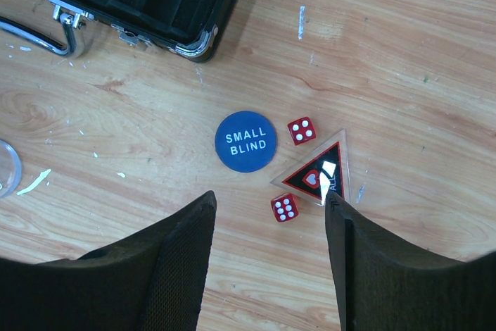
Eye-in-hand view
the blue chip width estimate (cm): 4.7
